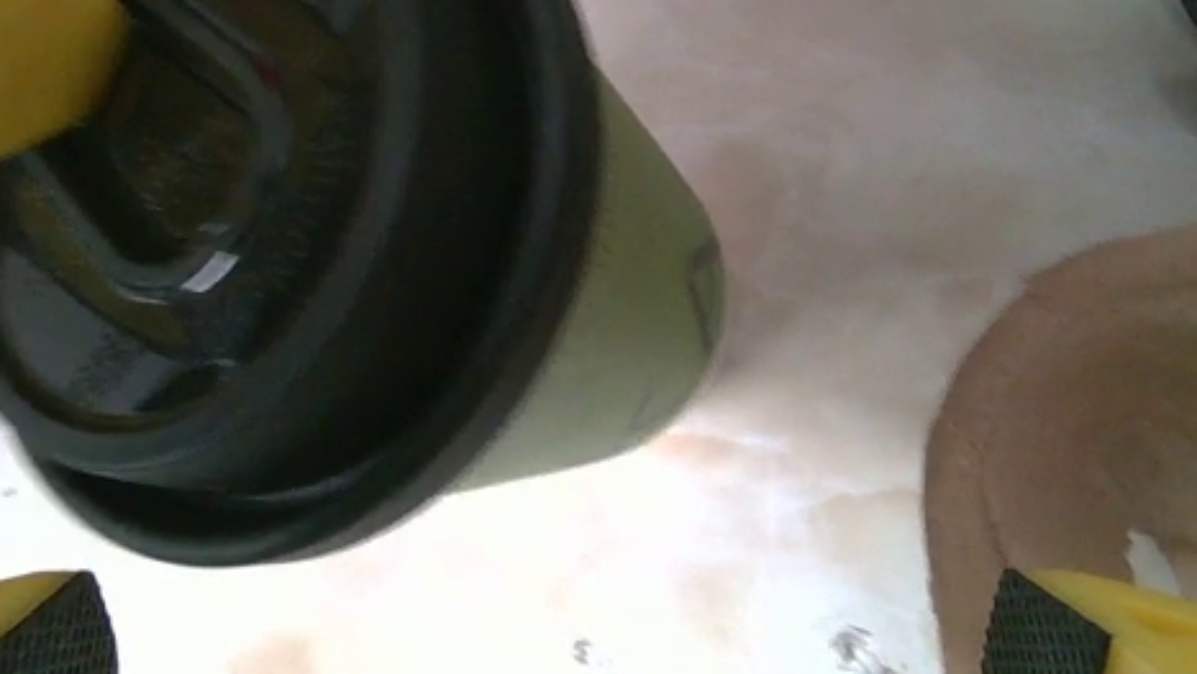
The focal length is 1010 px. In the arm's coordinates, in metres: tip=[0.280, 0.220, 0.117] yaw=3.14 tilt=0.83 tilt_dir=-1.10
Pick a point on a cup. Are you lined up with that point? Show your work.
Cup: at (360, 257)
Where the gripper would land if it went straight down: (811, 568)
Error right in the image ≈ -0.013 m
Error up in the image ≈ 0.033 m
Image right, in the arm's axes = (cos(yaw), sin(yaw)) = (cos(3.14), sin(3.14)) = (-1.000, 0.002)
Image up, in the arm's axes = (-sin(yaw), cos(yaw)) = (-0.002, -1.000)
Move = error right * image right + error up * image up = -0.013 * (-1.000, 0.002) + 0.033 * (-0.002, -1.000) = (0.013, -0.033) m
New position = tip + move = (0.280, 0.220) + (0.013, -0.033) = (0.293, 0.187) m
Distance to move = sqrt(0.013^2 + (-0.033)^2) = 0.035 m
Lined up (within 0.02 m)? 0.035 >= 0.02, so no
